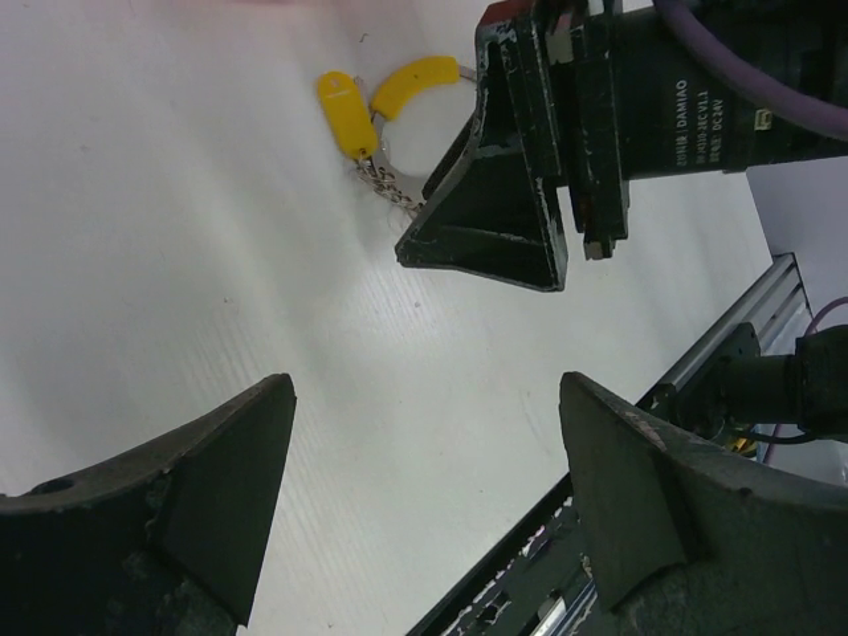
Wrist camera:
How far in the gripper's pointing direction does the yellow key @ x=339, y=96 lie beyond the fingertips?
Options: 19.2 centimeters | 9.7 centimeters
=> 19.2 centimeters
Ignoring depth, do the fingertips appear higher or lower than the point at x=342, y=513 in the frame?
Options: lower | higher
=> higher
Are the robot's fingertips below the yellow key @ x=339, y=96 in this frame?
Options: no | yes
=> yes
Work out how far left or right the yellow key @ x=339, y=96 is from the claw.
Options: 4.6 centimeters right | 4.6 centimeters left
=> 4.6 centimeters left
